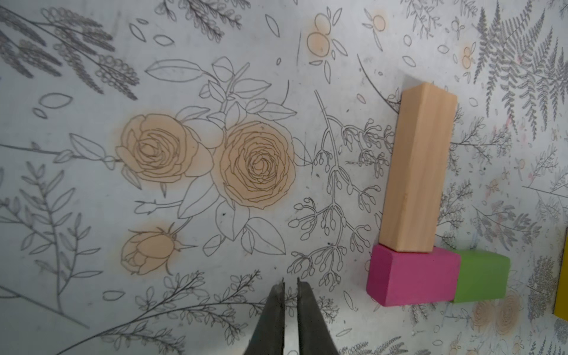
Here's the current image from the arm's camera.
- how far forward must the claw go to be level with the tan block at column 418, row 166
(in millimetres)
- approximately 38 millimetres
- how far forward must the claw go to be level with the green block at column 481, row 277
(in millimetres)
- approximately 32 millimetres
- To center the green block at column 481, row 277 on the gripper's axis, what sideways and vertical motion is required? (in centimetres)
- 13.6 centimetres to the right and 3.2 centimetres down
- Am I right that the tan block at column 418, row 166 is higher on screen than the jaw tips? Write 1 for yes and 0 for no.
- 1
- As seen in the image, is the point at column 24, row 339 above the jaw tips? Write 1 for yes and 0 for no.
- 0
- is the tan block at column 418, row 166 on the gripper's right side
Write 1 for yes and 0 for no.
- 1
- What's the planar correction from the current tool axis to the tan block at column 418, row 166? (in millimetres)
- 72 millimetres to the right and 44 millimetres up
